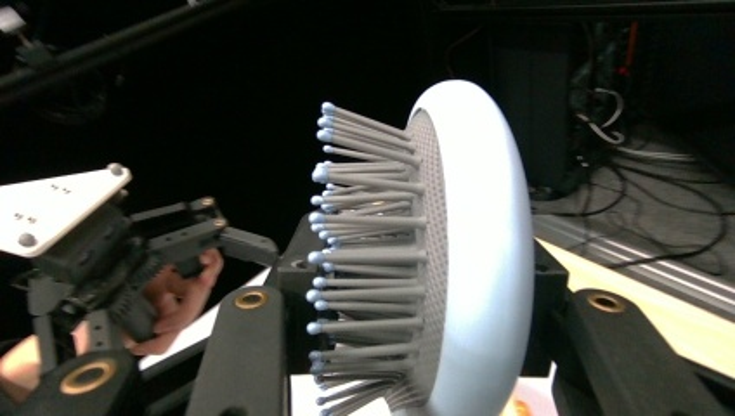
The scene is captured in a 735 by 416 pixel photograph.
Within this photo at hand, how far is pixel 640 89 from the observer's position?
1.519m

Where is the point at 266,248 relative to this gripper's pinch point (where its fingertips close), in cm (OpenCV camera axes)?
(-7.7, 2.1, 14.3)

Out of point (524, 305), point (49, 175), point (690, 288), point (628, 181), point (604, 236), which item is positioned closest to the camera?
point (524, 305)

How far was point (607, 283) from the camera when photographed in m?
0.455

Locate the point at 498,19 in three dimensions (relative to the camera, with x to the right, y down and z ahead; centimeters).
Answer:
(37.9, -54.3, 108.2)

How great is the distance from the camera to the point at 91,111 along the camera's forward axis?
2.808 ft

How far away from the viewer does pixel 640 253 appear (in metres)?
1.222

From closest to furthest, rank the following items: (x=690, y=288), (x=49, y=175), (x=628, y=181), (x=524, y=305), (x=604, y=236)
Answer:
1. (x=524, y=305)
2. (x=49, y=175)
3. (x=690, y=288)
4. (x=604, y=236)
5. (x=628, y=181)

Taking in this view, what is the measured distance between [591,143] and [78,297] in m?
1.653

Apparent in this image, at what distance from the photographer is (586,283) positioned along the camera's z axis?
463 mm

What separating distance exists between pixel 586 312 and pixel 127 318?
0.859 feet

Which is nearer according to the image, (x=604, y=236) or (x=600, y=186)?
(x=604, y=236)

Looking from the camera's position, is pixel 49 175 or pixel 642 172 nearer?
pixel 49 175

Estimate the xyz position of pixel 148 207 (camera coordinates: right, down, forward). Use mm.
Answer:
(-573, -2, 983)

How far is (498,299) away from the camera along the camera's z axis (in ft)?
0.211

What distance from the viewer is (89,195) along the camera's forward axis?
201 mm

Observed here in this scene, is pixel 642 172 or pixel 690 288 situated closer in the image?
pixel 690 288

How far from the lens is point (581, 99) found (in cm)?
135.4

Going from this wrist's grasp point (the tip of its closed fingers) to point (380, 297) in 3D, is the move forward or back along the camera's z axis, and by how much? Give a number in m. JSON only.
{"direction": "back", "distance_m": 0.035}

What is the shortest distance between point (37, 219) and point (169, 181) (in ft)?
2.901

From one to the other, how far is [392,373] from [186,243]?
213 millimetres

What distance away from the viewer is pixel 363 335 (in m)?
0.080

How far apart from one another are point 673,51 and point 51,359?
1.788 metres

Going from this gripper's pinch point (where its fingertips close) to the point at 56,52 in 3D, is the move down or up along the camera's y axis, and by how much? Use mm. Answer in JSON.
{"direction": "up", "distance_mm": 336}

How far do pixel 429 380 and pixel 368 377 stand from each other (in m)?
0.014

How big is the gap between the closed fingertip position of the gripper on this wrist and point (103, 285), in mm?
197

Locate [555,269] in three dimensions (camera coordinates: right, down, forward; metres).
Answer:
(0.039, 0.013, 0.077)
